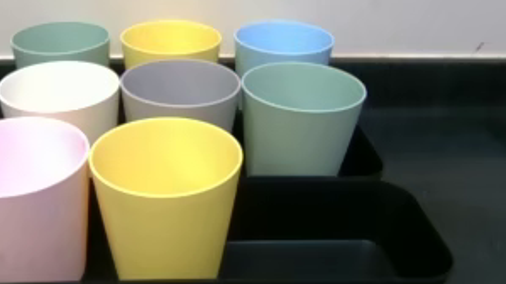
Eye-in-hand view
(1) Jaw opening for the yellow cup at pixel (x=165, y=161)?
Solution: about 6.5 centimeters
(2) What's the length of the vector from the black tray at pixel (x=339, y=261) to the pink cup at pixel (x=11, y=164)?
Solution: about 20.1 centimeters
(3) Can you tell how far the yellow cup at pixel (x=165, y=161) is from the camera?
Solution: about 30.6 centimeters
